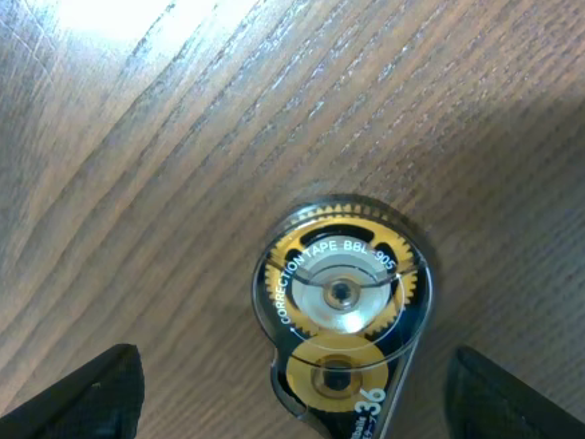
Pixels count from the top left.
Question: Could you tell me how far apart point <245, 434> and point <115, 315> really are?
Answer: 62 millimetres

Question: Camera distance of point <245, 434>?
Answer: 154 millimetres

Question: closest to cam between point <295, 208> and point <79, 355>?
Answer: point <295, 208>

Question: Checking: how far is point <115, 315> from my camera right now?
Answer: 138 millimetres

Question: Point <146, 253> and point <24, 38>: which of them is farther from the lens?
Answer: point <146, 253>

